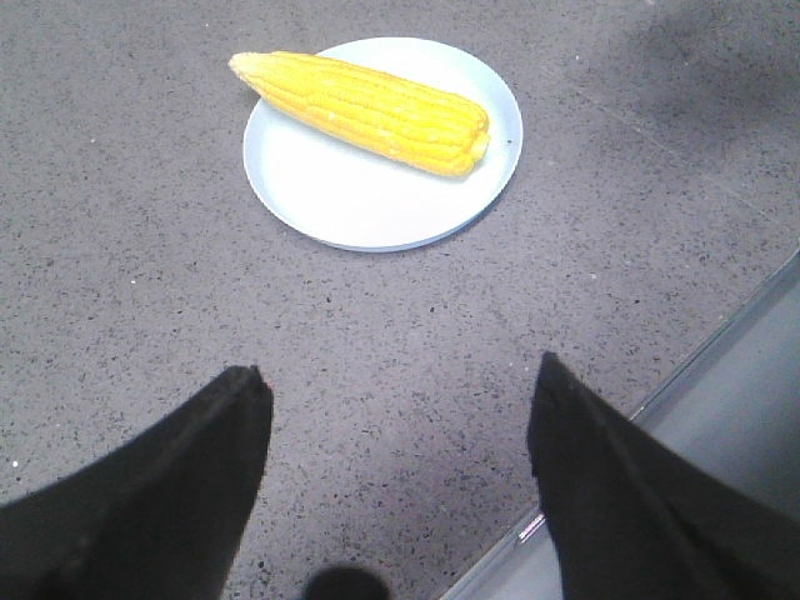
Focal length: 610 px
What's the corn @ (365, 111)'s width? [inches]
Around 1.8 in across.
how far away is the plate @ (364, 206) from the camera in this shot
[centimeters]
Somewhere near 39.0 cm.
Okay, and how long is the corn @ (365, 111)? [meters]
It's about 0.185 m long.
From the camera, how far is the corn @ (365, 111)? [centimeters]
Somewhere near 37.8 cm.
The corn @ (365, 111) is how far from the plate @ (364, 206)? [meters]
My estimate is 0.058 m.
